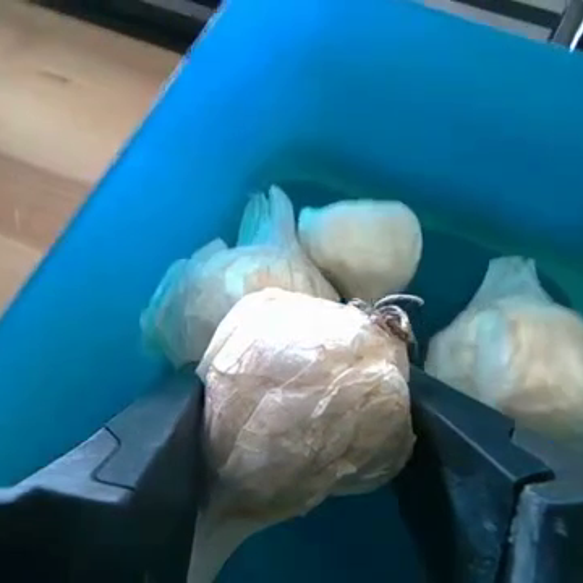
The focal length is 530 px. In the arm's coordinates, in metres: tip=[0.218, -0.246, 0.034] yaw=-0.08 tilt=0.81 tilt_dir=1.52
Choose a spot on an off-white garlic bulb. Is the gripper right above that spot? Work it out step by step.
Off-white garlic bulb: at (295, 404)
Going straight down, the gripper lands at: (303, 382)
Offset right in the picture ~ -0.003 m
Offset up in the picture ~ -0.010 m
Picture right, in the arm's axes = (cos(yaw), sin(yaw)) = (cos(-0.08), sin(-0.08)) = (0.997, -0.080)
Picture up, in the arm's axes = (-sin(yaw), cos(yaw)) = (0.080, 0.997)
Move = offset right * picture right + offset up * picture up = -0.003 * (0.997, -0.080) + (-0.010) * (0.080, 0.997) = (-0.004, -0.010) m
New position = tip + move = (0.218, -0.246) + (-0.004, -0.010) = (0.214, -0.256) m
Distance to move = sqrt((-0.004)**2 + (-0.010)**2) = 0.011 m
Lined up (within 0.02 m)? 0.011 < 0.02, so yes
